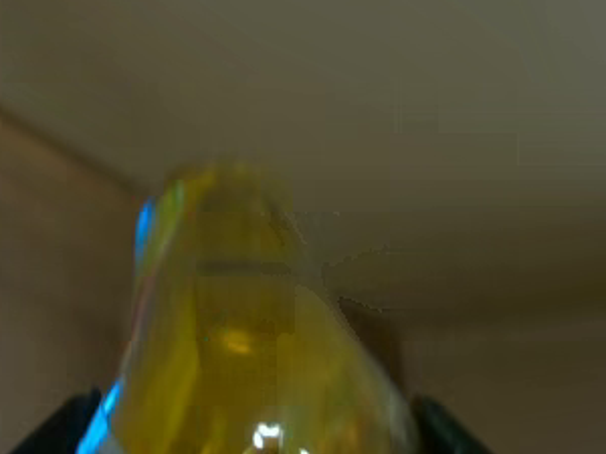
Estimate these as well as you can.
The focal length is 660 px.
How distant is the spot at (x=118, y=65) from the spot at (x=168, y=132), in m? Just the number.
0.07
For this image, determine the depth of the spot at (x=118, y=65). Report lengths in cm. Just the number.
35
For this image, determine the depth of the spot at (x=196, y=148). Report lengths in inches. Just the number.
17
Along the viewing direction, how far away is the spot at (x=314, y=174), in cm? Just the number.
46
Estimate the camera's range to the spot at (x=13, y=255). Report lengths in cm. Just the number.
38
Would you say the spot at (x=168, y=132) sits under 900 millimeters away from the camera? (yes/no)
Yes
